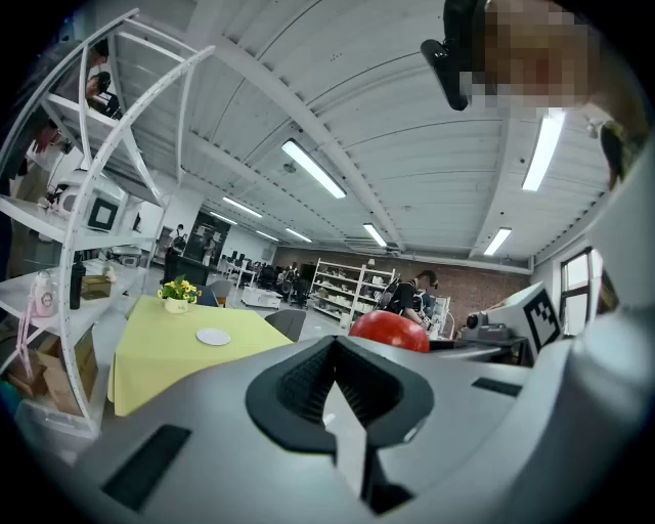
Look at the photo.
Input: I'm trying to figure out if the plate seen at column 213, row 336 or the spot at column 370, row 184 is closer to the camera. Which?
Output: plate seen at column 213, row 336
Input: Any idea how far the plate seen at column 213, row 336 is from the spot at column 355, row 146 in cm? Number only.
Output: 243
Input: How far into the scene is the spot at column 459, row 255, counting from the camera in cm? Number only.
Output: 369
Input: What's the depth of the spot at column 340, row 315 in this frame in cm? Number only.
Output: 488
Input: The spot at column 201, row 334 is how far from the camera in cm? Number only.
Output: 55
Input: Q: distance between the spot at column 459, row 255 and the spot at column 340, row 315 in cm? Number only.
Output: 406
